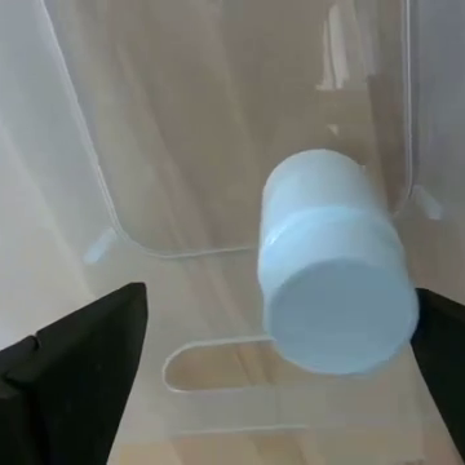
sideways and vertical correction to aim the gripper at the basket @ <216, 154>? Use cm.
left by 2; up by 3
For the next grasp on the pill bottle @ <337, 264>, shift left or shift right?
right
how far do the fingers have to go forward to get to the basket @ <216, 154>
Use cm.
6
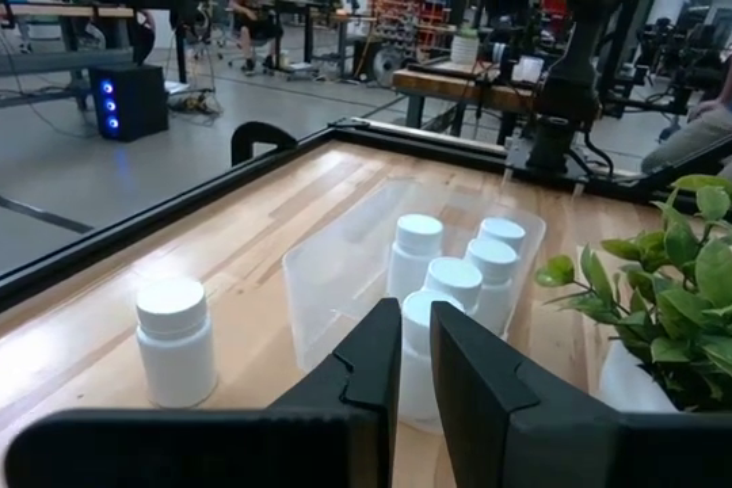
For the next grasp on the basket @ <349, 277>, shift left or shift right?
left
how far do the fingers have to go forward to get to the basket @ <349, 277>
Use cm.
27
